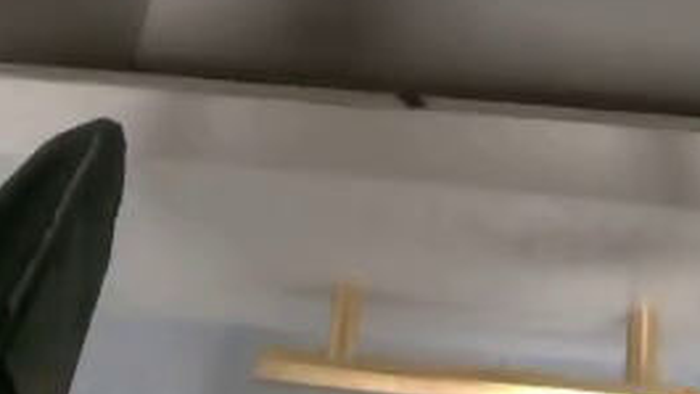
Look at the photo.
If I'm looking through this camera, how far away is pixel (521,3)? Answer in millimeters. 389 millimeters
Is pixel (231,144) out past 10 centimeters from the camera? Yes
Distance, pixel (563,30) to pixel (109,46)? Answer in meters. 0.197 meters
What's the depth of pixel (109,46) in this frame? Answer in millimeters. 356 millimeters
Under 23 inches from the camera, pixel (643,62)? Yes
